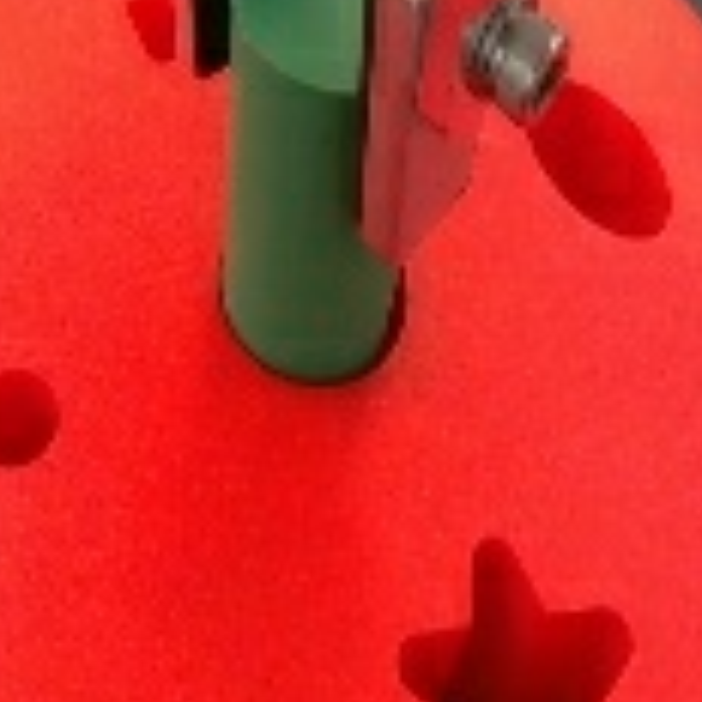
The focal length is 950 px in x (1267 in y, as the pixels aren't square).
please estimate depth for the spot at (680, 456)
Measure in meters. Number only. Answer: 0.170
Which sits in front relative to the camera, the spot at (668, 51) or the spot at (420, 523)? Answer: spot at (420, 523)
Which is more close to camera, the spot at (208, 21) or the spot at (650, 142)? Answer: spot at (208, 21)
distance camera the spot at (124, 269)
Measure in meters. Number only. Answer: 0.170
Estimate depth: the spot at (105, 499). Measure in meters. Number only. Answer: 0.150
